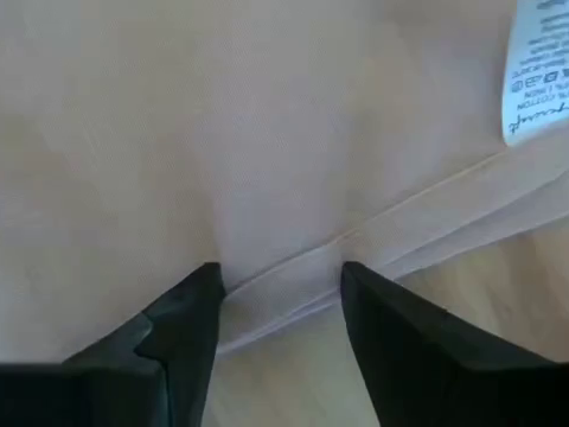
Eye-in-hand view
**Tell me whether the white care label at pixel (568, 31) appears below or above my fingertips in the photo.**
Above

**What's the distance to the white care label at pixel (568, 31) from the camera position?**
Roughly 100mm

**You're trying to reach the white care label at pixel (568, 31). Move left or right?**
Right

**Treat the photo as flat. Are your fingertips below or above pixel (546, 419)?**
Above

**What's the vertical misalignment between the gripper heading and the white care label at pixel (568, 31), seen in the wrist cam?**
Up by 65mm

